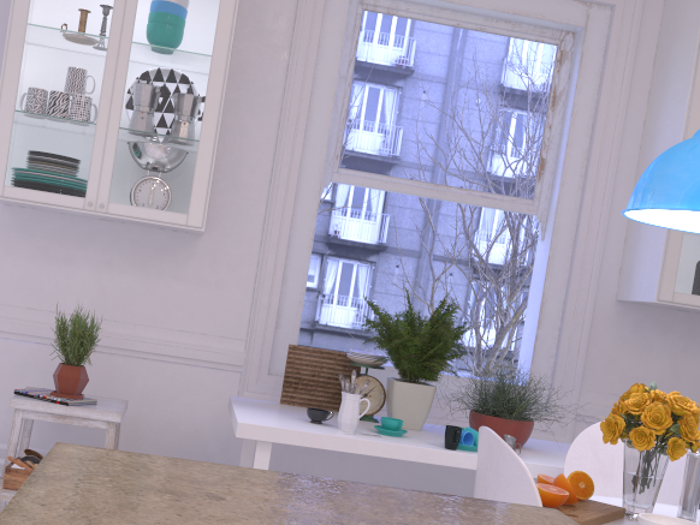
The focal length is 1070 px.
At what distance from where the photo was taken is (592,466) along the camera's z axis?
3395mm

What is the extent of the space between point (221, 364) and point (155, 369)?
10.8 inches

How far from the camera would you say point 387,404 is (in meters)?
4.02

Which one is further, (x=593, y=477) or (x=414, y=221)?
(x=414, y=221)

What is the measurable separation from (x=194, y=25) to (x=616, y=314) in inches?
85.0

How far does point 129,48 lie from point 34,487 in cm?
316

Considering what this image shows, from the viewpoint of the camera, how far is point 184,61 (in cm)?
401

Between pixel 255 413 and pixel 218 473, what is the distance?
96.7 inches

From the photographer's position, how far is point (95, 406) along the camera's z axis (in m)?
3.85

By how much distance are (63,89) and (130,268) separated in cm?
80

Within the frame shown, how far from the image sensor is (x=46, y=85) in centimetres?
394

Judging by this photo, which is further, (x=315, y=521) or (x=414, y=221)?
(x=414, y=221)

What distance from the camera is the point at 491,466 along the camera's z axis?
224 cm

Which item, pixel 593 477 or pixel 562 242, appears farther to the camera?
pixel 562 242

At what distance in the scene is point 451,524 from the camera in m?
1.19

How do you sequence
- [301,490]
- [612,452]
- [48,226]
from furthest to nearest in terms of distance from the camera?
[48,226], [612,452], [301,490]

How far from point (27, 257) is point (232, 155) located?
940 millimetres

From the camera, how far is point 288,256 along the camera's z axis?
177 inches

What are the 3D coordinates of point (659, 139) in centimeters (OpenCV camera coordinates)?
(128, -50, 451)

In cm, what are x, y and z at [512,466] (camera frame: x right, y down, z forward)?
(33, 42, 217)

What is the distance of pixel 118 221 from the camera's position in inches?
171

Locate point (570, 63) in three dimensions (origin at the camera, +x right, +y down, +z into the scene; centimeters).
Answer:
(96, -87, 478)

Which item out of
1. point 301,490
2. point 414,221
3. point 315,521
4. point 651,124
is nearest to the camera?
point 315,521
